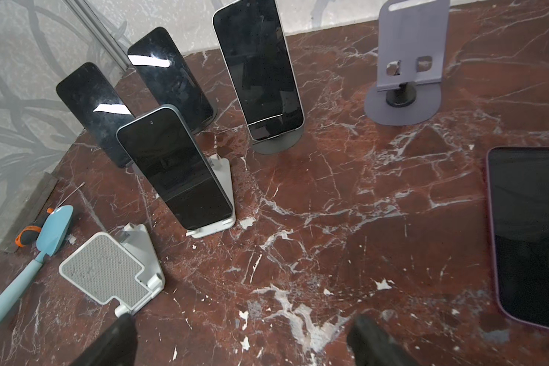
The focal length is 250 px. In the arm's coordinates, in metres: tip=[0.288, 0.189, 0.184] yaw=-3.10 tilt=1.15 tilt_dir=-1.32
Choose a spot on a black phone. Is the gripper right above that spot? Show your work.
Black phone: pixel (156, 138)
Going straight down, the gripper lands at: (320, 356)
Offset right in the image ~ -0.107 m
Offset up in the image ~ 0.172 m
Image right, in the arm's axes = (cos(yaw), sin(yaw)) = (cos(-3.10), sin(-3.10)) = (-0.999, -0.042)
Image up, in the arm's axes = (-sin(yaw), cos(yaw)) = (0.042, -0.999)
Move = offset right * image right + offset up * image up = -0.107 * (-0.999, -0.042) + 0.172 * (0.042, -0.999) = (0.114, -0.167) m
Target = tip + move = (0.288, 0.189) + (0.114, -0.167) = (0.402, 0.022) m
Distance to move = sqrt(0.114**2 + (-0.167)**2) = 0.202 m
Lined up (within 0.02 m)? 0.202 >= 0.02, so no
